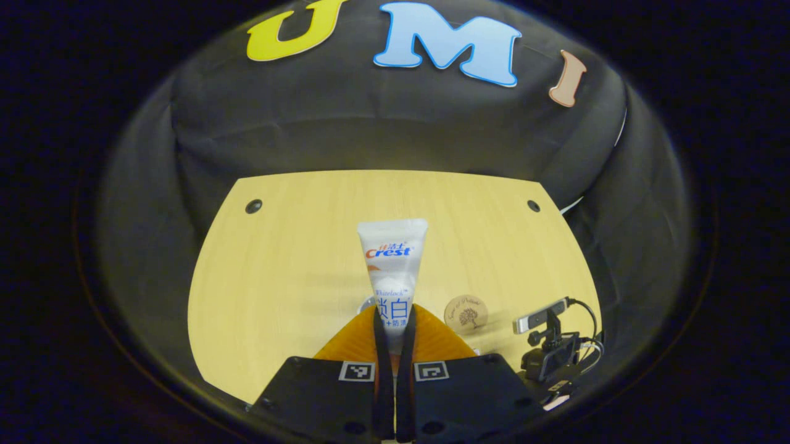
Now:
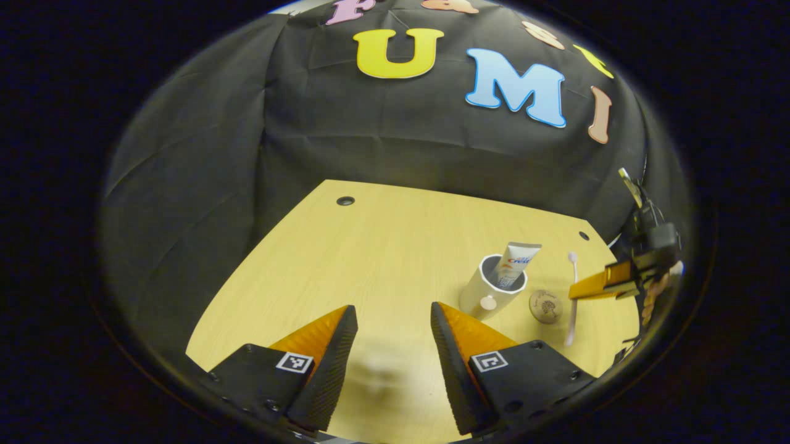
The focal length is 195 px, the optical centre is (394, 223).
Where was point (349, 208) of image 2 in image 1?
[257, 215]
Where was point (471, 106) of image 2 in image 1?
[382, 68]
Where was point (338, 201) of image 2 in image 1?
[247, 208]
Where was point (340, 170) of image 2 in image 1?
[251, 165]
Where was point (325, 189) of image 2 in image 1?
[240, 191]
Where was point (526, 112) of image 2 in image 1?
[460, 69]
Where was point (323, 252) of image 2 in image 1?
[241, 275]
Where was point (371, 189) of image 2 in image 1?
[280, 183]
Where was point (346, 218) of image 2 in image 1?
[256, 229]
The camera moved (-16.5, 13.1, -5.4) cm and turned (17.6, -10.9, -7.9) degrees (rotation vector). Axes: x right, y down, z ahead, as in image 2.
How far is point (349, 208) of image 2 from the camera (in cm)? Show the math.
In image 1: (257, 215)
Lens distortion: too large to triangulate
Estimated depth ≈ 58.9 cm
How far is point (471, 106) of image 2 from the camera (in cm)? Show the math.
In image 1: (382, 68)
Lens distortion: too large to triangulate
Estimated depth ≈ 52.2 cm
